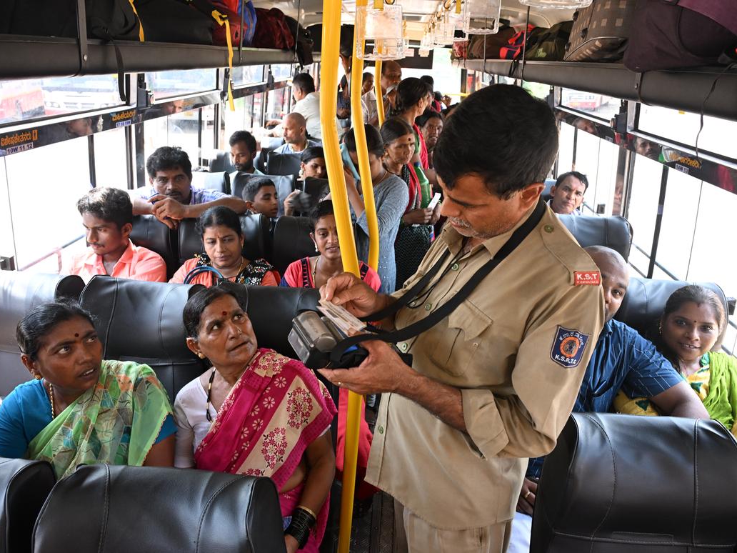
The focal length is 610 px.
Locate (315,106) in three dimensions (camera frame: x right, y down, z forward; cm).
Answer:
(-62, -197, 710)

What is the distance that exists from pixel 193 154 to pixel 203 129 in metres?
0.34

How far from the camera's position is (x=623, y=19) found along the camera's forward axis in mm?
2218

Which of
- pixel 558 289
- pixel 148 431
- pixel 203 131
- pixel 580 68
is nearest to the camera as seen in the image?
pixel 558 289

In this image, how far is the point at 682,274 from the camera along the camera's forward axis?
4.34 metres

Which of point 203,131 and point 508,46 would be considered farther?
point 203,131

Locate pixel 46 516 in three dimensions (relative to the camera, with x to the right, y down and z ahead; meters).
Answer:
(-0.72, 0.54, 1.38)

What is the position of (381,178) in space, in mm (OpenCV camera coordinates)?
(82, -605, 3761)

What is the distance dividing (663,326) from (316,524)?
197cm

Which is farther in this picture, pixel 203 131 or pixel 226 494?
pixel 203 131

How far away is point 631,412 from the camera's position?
8.70 feet

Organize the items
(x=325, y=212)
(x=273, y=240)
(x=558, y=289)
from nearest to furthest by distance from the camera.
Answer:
(x=558, y=289) → (x=325, y=212) → (x=273, y=240)

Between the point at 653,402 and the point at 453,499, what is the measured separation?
4.96 ft

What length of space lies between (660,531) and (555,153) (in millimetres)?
1074

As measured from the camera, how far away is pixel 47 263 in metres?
4.32

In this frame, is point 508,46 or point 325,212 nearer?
point 325,212

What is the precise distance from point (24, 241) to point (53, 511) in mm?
3181

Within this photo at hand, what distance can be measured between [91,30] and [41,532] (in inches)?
64.3

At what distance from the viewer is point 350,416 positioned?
1950 mm

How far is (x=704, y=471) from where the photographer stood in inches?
62.7

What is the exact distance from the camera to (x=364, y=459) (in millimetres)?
2713

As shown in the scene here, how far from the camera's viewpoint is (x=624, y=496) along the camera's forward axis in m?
1.59

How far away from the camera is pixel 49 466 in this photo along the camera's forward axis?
1.55 m
